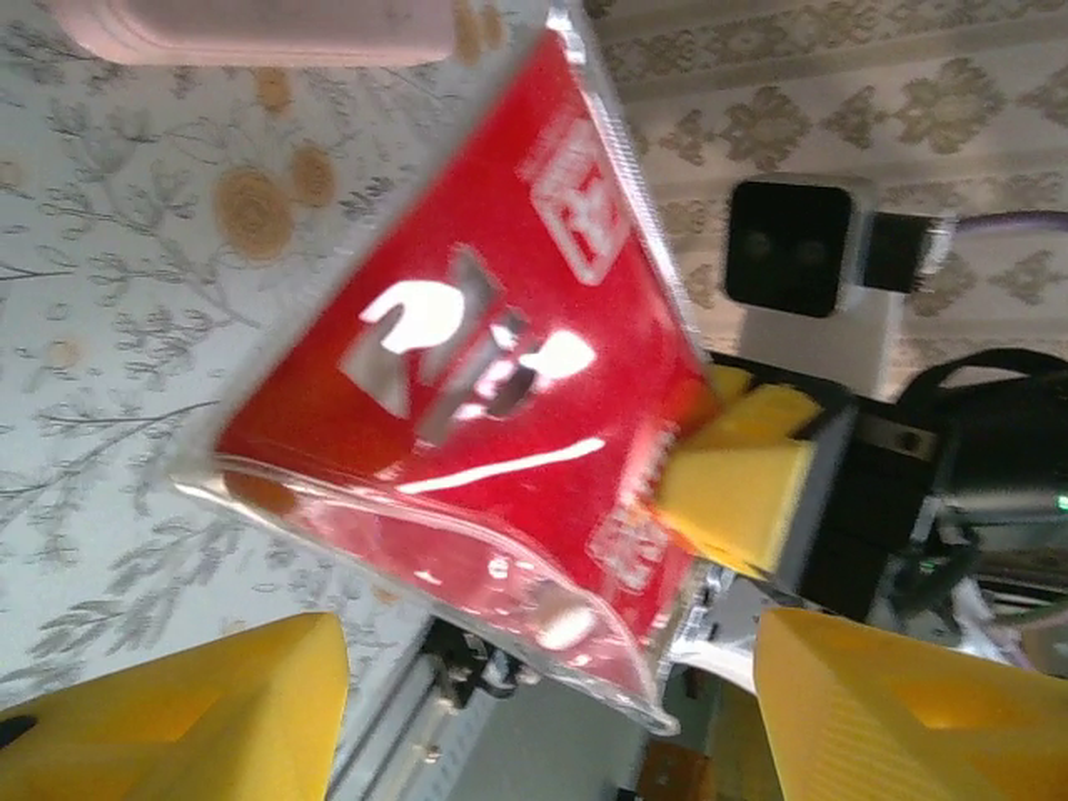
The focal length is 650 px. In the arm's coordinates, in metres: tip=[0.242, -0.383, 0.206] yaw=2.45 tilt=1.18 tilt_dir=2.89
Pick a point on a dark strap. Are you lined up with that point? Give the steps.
Dark strap: pixel (1018, 359)
Where the gripper would land, going straight down: (433, 618)
Offset right in the image: about 0.242 m
Offset up in the image: about 0.040 m
Image right, in the arm's axes = (cos(yaw), sin(yaw)) = (cos(2.45), sin(2.45)) = (-0.770, 0.638)
Image up, in the arm's axes = (-sin(yaw), cos(yaw)) = (-0.638, -0.770)
Move = offset right * image right + offset up * image up = 0.242 * (-0.770, 0.638) + 0.040 * (-0.638, -0.770) = (-0.212, 0.124) m
New position = tip + move = (0.242, -0.383) + (-0.212, 0.124) = (0.030, -0.259) m
Distance to move = sqrt((-0.212)^2 + 0.124^2) = 0.246 m
Lined up (within 0.02 m)? 0.246 >= 0.02, so no
